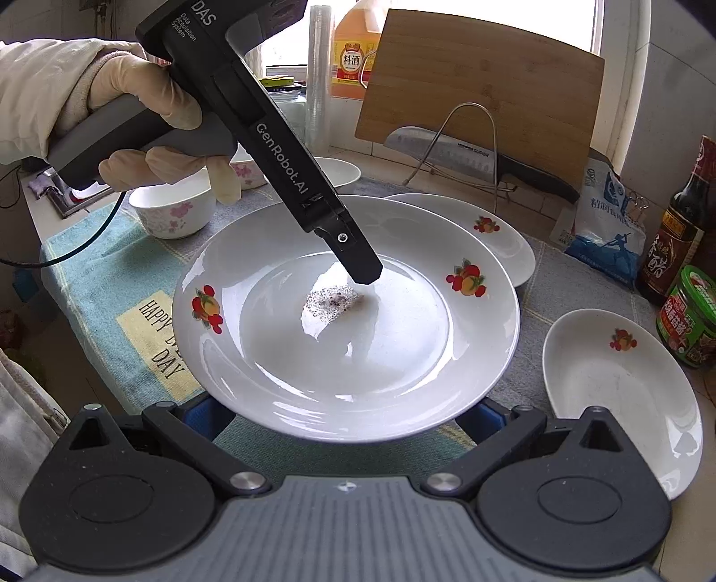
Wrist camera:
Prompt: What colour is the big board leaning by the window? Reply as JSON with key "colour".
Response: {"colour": "brown"}

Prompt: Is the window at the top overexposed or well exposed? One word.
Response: Overexposed

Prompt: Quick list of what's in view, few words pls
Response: plates, bowls, knife, cutting board, bottles, towels, gripper, gloved hand

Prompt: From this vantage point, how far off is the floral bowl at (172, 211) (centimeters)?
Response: Estimated at 29.8 cm.

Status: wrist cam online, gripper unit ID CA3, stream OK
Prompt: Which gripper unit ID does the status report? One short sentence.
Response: The gripper unit ID is CA3.

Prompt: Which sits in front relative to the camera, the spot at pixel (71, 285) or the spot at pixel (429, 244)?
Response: The spot at pixel (429, 244) is nearer.

